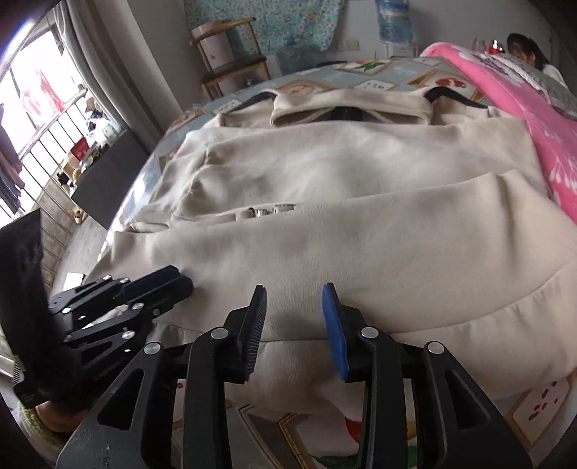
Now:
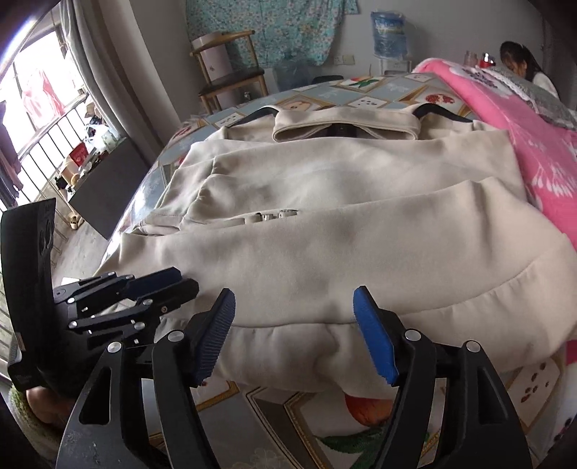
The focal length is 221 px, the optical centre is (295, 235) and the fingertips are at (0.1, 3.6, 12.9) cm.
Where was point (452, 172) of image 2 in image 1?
[469, 162]
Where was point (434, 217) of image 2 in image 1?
[451, 214]
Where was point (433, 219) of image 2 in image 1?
[450, 216]
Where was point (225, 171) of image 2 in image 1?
[219, 161]
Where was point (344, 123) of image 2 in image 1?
[348, 106]
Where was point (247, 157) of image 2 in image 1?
[242, 145]
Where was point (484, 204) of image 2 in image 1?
[508, 200]
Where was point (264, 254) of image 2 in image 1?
[257, 254]
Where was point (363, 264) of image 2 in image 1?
[371, 269]
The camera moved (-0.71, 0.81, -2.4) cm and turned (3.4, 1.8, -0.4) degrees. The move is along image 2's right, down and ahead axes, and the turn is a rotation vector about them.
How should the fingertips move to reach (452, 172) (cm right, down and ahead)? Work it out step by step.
Match in image 1: (469, 162)
Lens distortion: too large to triangulate
Estimated depth ≈ 17.6 cm
Right of the camera ≈ 16.0 cm
Down from the camera ≈ -6.5 cm
Offset = (right, down, depth) - fingertips = (16.0, -6.5, 17.6) - (0.1, 3.6, 12.9) = (15.9, -10.1, 4.7) cm
Between the fingers? no
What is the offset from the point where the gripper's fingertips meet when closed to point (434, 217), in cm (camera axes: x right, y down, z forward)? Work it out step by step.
Match in image 1: (451, 214)
Lens distortion: too large to triangulate
Estimated depth ≈ 15.1 cm
Right of the camera ≈ 11.1 cm
Down from the camera ≈ -1.5 cm
Offset = (right, down, depth) - fingertips = (11.1, -1.5, 15.1) - (0.1, 3.6, 12.9) = (11.0, -5.1, 2.2) cm
Between the fingers? no
